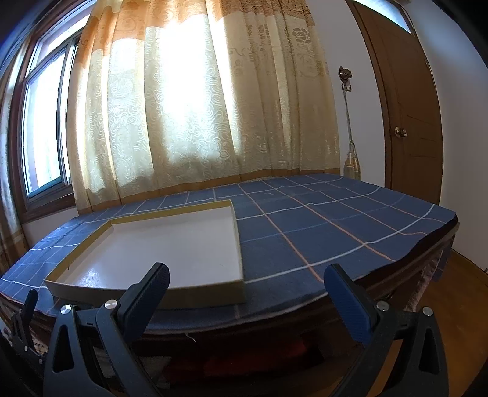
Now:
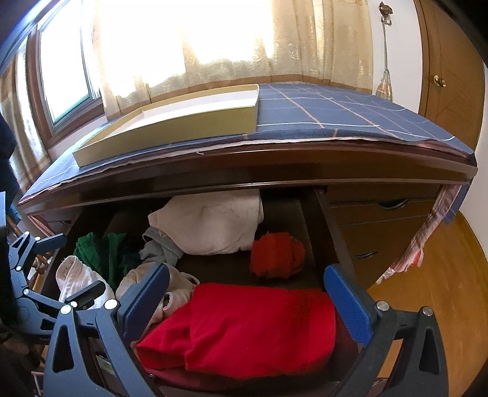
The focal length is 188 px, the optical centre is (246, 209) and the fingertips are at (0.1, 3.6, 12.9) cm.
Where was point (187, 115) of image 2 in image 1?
[171, 287]
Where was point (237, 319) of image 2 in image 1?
out of view
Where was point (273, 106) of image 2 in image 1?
[253, 235]
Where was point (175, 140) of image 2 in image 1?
[157, 309]
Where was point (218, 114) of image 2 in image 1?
[204, 288]
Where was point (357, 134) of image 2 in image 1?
[351, 276]
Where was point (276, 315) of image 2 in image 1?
out of view
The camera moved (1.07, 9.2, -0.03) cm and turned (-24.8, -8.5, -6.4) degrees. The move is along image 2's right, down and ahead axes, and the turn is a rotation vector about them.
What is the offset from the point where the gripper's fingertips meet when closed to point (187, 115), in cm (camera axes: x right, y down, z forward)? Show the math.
Match in image 1: (171, 287)
Lens distortion: too large to triangulate
Depth ~ 17.0 cm
Right of the camera ~ -6.1 cm
Down from the camera ~ -9.8 cm
Offset = (right, down, depth) - fingertips = (-6.1, -9.8, 17.0) - (0.1, 3.6, 12.9) = (-6.2, -13.4, 4.1) cm
If I closed now, would that point be between the fingertips? no
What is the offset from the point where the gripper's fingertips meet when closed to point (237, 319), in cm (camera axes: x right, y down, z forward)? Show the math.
Match in image 1: out of view, so can't triangulate
Depth ~ 14.1 cm
Right of the camera ~ -0.8 cm
Down from the camera ~ 9.3 cm
Offset = (right, down, depth) - fingertips = (-0.8, 9.3, 14.1) - (0.1, 3.6, 12.9) = (-0.9, 5.7, 1.2) cm
If I closed now, would that point be between the fingertips? no
